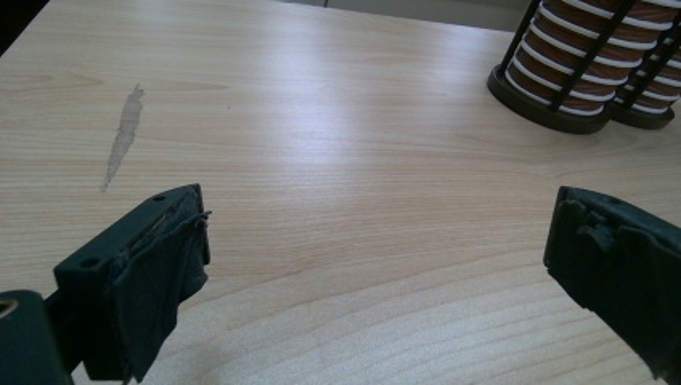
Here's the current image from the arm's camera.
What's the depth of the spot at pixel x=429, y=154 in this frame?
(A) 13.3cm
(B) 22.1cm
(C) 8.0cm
(B) 22.1cm
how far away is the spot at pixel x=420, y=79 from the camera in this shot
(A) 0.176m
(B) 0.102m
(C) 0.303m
(C) 0.303m
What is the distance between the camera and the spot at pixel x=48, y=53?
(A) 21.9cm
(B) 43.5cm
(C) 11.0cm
(A) 21.9cm
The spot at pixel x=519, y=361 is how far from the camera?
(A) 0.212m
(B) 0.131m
(B) 0.131m
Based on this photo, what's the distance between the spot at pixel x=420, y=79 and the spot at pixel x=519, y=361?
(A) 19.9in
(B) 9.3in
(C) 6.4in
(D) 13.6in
(B) 9.3in
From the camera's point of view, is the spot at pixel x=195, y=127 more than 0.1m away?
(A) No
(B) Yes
(B) Yes
